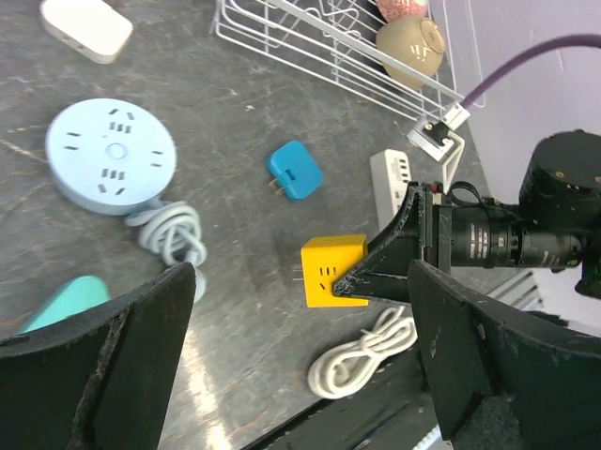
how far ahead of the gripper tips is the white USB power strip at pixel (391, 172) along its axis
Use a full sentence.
The gripper's remaining advance to be level with the white USB power strip at pixel (391, 172) is 30.9 centimetres.

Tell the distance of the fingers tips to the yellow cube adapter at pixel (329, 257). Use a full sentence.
The Euclidean distance from the gripper fingertips to the yellow cube adapter at pixel (329, 257) is 19.6 centimetres.

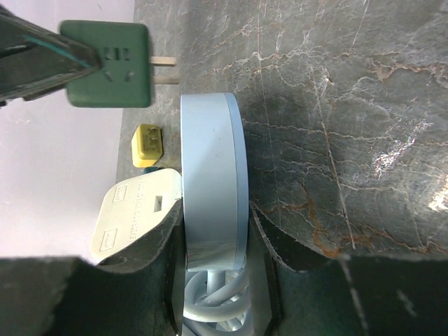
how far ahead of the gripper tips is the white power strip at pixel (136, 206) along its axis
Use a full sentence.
The gripper's remaining advance to be level with the white power strip at pixel (136, 206) is 1.4 centimetres.

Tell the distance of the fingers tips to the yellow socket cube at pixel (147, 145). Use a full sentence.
The Euclidean distance from the gripper fingertips to the yellow socket cube at pixel (147, 145) is 19.3 centimetres.

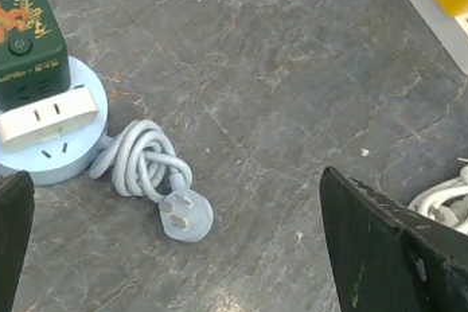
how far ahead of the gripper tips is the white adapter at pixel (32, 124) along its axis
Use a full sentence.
The gripper's remaining advance to be level with the white adapter at pixel (32, 124) is 11.9 centimetres.

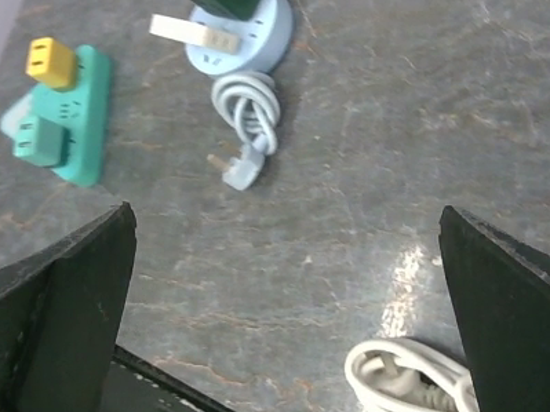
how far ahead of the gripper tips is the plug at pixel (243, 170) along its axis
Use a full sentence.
The gripper's remaining advance to be level with the plug at pixel (243, 170) is 18.2 centimetres.

